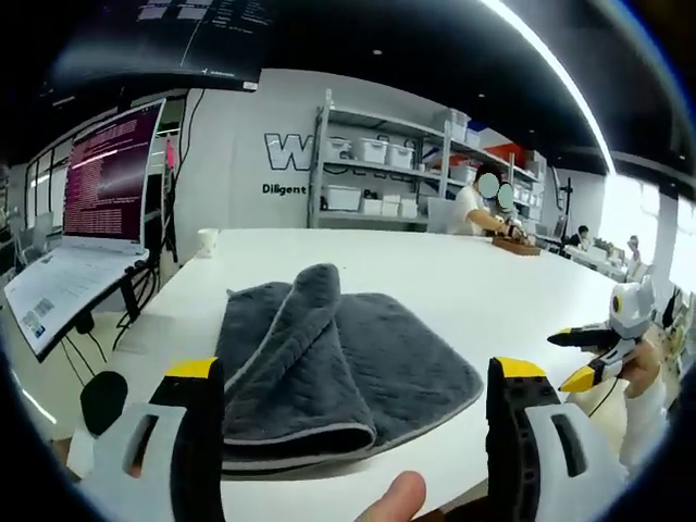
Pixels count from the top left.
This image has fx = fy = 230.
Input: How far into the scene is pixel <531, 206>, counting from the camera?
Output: 332.6 centimetres.
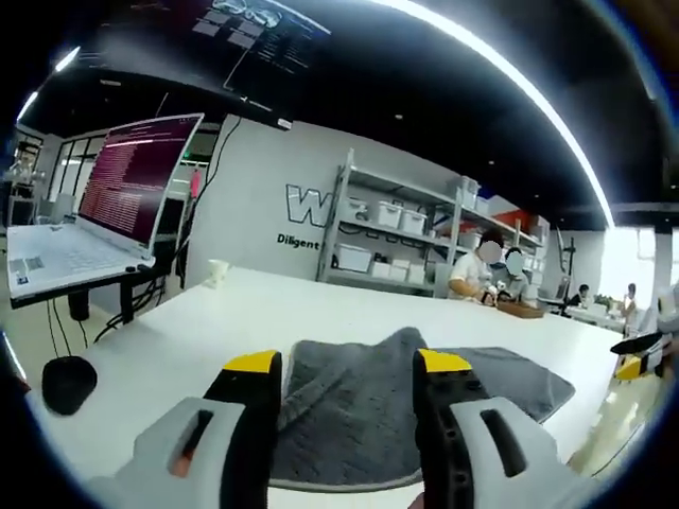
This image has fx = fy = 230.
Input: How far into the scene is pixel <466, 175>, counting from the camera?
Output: 335.3 centimetres.
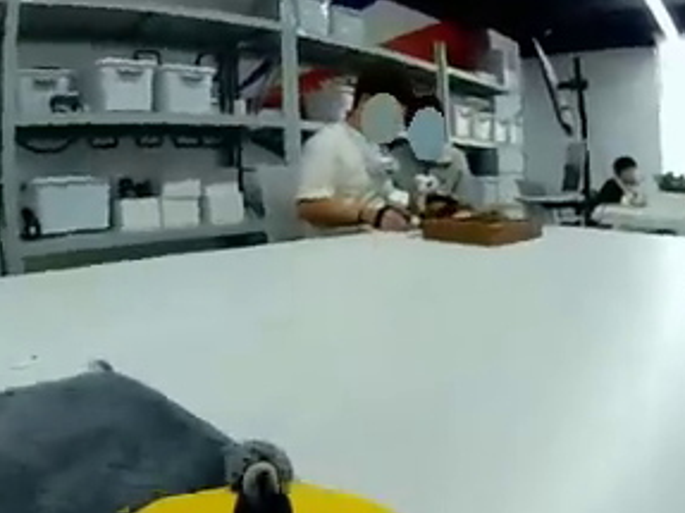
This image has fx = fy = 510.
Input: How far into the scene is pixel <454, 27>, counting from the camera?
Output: 488.3 centimetres.
